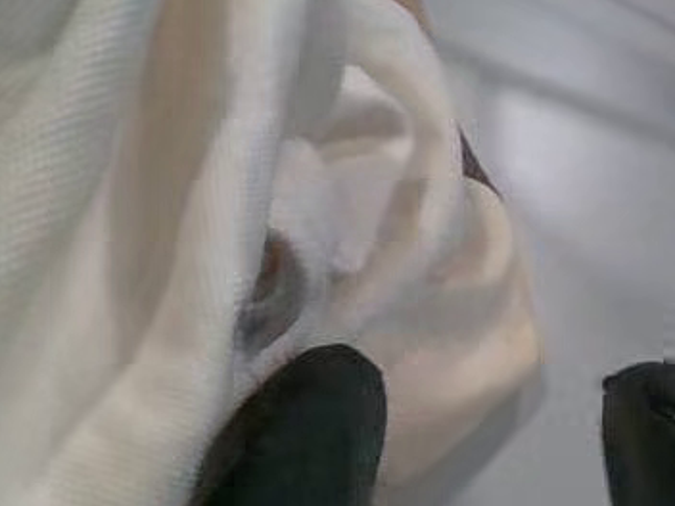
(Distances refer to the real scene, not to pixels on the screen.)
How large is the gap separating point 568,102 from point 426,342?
0.124m

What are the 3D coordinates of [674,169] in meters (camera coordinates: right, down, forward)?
(0.098, -0.025, 0.218)

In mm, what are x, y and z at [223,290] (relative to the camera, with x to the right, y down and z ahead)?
(-11, 4, 77)

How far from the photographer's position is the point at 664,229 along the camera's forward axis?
20.2 centimetres

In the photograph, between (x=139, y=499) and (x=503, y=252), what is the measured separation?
0.347ft

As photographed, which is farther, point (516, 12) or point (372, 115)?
point (516, 12)

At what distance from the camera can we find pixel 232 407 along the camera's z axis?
7.6cm

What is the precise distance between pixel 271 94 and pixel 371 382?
35 mm

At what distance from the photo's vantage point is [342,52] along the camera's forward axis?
129mm

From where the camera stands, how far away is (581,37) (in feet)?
0.841

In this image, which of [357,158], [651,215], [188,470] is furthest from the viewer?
[651,215]

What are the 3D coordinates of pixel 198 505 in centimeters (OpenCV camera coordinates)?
(-1.2, 2.2, 6.6)

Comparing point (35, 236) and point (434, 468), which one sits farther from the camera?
point (434, 468)

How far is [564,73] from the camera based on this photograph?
242 mm

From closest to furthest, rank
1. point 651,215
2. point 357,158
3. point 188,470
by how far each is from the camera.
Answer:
point 188,470, point 357,158, point 651,215

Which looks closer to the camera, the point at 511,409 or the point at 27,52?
the point at 27,52

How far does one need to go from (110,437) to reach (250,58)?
4.6 centimetres

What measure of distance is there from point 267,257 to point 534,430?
3.53 inches

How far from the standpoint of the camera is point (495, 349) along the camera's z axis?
148mm

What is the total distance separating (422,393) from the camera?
13.6 centimetres

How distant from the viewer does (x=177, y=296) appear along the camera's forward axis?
3.05 inches

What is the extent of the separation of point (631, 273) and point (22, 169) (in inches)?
6.11

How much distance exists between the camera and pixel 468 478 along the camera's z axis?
15.1 cm
